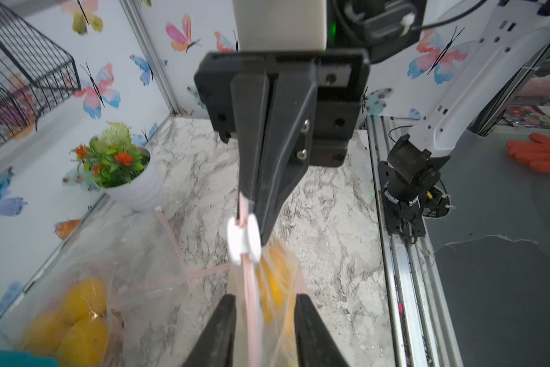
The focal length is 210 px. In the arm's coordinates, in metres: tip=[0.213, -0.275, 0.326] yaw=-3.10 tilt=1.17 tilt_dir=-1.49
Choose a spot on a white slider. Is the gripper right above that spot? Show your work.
White slider: at (244, 240)
Spot straight below the gripper: (279, 352)
Error right in the image ≈ -0.004 m
Error up in the image ≈ 0.015 m
Image right, in the arm's axes = (cos(yaw), sin(yaw)) = (cos(-3.10), sin(-3.10)) = (-0.999, -0.042)
Image up, in the arm's axes = (-sin(yaw), cos(yaw)) = (0.042, -0.999)
Move = error right × image right + error up × image up = -0.004 × (-0.999, -0.042) + 0.015 × (0.042, -0.999) = (0.005, -0.015) m
New position = tip + move = (0.213, -0.275) + (0.005, -0.015) = (0.218, -0.290) m
Distance to move = √(0.005² + (-0.015)²) = 0.016 m
Lined up (within 0.02 m)? 0.016 < 0.02, so yes
